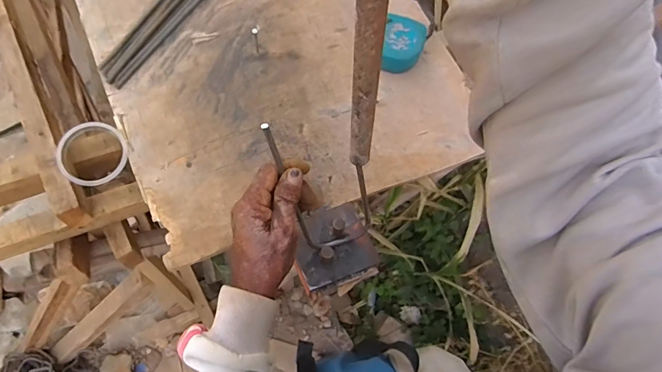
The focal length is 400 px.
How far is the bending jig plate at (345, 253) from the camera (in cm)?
50.4
